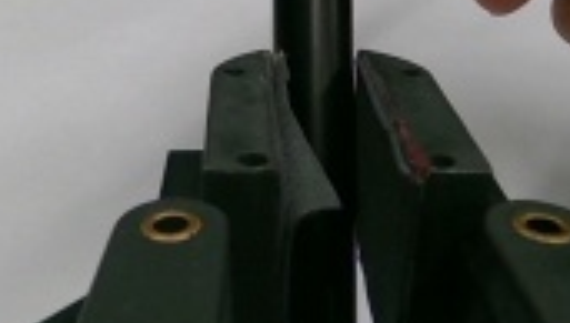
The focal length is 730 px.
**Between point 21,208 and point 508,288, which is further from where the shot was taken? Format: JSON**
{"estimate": "point 21,208"}

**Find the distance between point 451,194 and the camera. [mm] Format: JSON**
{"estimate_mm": 76}

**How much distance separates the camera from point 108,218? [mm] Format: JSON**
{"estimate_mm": 195}

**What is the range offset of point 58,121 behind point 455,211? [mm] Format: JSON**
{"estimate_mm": 148}

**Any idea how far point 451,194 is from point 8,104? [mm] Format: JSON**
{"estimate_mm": 186}

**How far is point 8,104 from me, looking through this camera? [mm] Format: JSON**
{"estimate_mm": 228}

